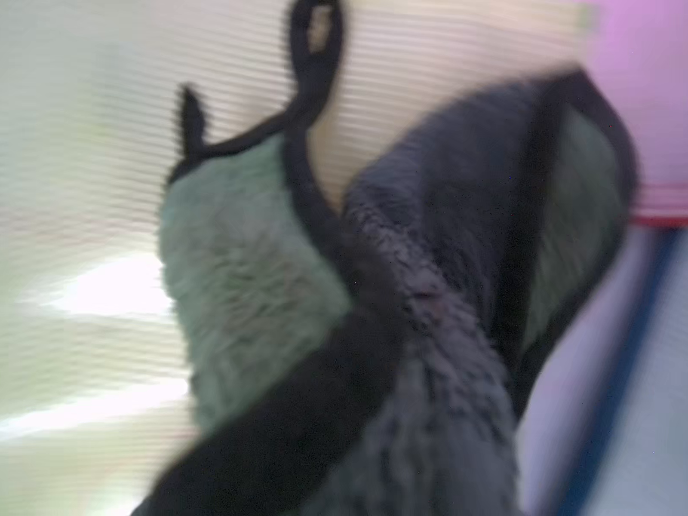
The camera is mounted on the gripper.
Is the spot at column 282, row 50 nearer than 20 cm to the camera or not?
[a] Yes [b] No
a

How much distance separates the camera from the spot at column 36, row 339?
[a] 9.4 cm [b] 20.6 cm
a

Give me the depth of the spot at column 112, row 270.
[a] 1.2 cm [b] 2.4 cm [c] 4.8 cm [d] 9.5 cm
d

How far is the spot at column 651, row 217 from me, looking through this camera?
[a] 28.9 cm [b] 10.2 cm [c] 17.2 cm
b

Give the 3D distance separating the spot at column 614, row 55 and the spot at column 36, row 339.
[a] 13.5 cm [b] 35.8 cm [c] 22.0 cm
c

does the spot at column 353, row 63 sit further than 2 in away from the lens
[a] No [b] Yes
b

